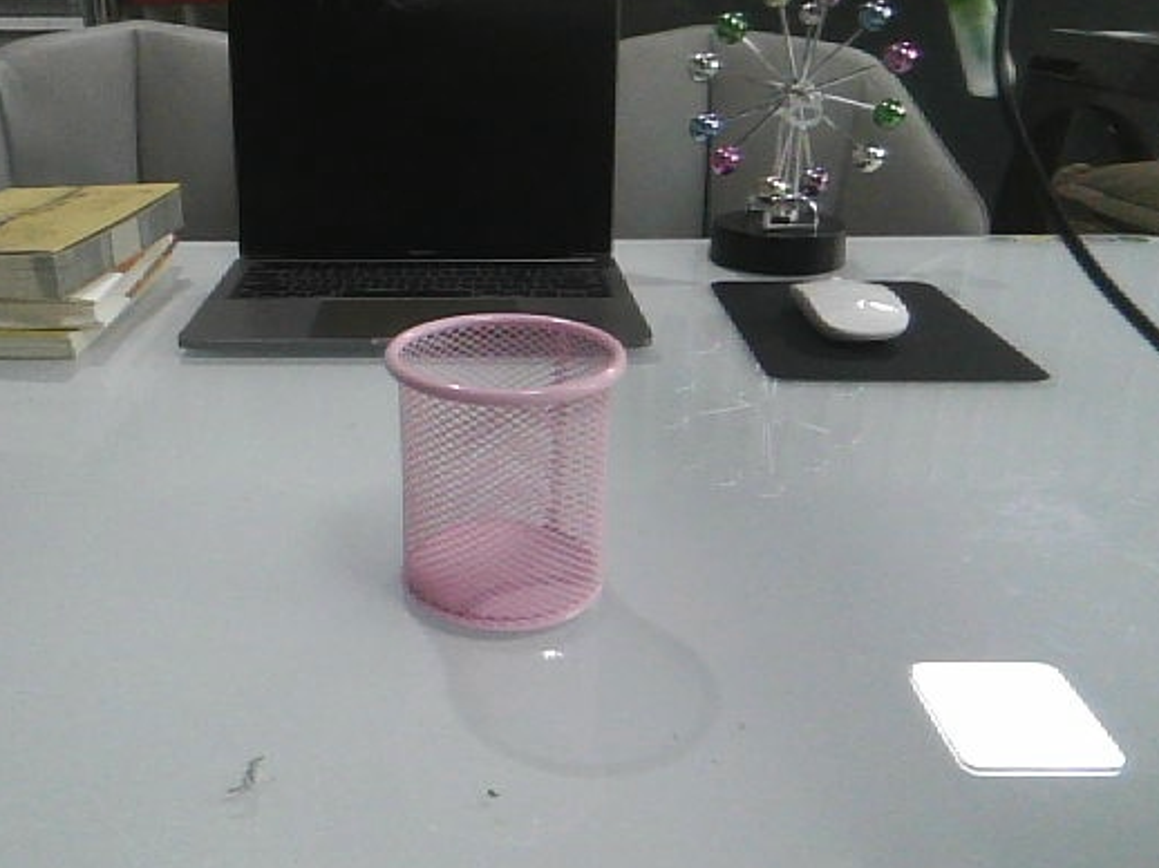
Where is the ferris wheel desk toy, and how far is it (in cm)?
(831, 63), 111.1 cm
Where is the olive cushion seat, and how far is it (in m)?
(1117, 197), 1.586 m
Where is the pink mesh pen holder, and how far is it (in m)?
(506, 417), 0.379 m
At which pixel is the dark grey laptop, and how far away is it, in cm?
(401, 155), 87.1 cm
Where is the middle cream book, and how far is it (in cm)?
(90, 303), 69.6 cm
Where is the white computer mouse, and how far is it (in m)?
(853, 309), 0.692 m
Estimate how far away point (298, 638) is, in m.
0.413
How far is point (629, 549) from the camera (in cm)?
47.1
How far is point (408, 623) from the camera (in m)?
0.423
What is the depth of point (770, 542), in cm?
47.5
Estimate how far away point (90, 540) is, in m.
0.479
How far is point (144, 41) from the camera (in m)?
1.257
